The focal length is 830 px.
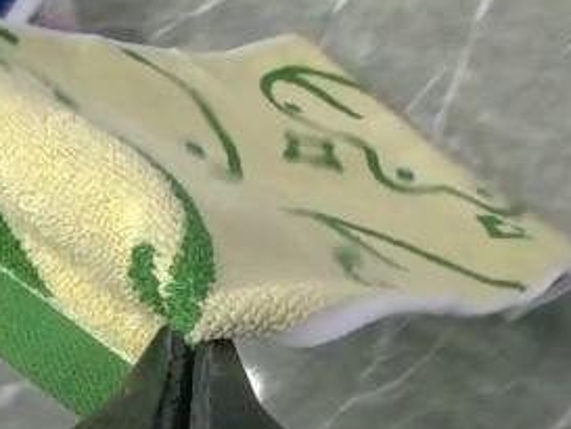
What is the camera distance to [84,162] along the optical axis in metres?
0.15

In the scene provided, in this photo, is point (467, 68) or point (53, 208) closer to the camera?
point (53, 208)

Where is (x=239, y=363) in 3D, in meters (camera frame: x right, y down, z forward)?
(-0.007, 0.022, 0.120)

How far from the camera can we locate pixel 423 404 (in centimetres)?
47.6

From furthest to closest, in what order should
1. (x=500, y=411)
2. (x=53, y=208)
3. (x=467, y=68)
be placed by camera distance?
1. (x=467, y=68)
2. (x=500, y=411)
3. (x=53, y=208)

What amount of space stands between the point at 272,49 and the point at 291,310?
0.44 metres

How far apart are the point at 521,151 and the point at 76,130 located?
418 millimetres

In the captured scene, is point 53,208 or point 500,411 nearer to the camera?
point 53,208

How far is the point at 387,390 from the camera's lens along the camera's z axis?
1.588ft

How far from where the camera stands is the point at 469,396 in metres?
0.47

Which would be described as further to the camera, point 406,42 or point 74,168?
point 406,42

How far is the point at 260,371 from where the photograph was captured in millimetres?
505

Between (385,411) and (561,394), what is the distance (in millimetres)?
97

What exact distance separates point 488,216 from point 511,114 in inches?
3.93

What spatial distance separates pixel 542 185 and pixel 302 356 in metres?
0.18

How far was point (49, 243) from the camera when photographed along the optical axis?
0.15 meters

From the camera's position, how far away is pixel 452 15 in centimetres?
58.9

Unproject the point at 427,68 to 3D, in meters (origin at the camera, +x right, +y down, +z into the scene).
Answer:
(0.096, -0.100, 0.574)

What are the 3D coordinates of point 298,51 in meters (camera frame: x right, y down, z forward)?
(0.008, -0.111, 0.570)

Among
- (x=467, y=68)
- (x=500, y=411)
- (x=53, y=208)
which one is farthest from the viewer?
(x=467, y=68)

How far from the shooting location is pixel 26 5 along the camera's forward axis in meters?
0.54

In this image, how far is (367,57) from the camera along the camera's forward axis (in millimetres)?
589

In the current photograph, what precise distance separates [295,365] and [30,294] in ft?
1.17
